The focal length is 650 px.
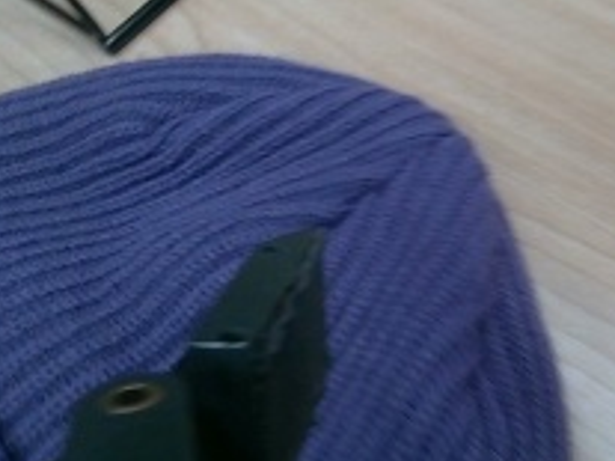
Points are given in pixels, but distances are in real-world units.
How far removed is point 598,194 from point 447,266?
0.160ft

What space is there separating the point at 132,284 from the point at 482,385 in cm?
9.3

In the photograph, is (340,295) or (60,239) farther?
(60,239)

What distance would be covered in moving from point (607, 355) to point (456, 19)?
116mm

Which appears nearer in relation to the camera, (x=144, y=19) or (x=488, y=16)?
(x=488, y=16)

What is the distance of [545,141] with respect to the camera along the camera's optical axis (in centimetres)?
17.8

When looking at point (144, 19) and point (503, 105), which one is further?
point (144, 19)

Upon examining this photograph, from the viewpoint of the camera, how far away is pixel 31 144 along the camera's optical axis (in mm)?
203

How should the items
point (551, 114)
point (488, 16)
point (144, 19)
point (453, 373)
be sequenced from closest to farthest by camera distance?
point (453, 373)
point (551, 114)
point (488, 16)
point (144, 19)

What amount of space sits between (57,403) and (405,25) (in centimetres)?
14.5

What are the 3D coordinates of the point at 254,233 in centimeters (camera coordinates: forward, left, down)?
(17.6, 1.3, 0.1)

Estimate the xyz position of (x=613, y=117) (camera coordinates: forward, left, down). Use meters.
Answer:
(0.177, -0.089, -0.033)

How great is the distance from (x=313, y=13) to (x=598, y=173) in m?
0.11

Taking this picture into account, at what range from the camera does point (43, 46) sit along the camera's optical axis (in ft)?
0.76

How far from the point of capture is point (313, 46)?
0.687ft

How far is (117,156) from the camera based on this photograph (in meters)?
0.20

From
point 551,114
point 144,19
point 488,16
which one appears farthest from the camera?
point 144,19

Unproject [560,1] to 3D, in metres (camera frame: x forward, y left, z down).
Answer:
(0.199, -0.082, -0.075)

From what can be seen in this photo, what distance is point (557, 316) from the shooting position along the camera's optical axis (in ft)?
0.51

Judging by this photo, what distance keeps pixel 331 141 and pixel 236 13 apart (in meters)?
0.07

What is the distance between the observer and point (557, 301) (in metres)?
0.16

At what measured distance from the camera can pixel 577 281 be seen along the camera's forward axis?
159 mm

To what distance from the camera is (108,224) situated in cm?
18.9
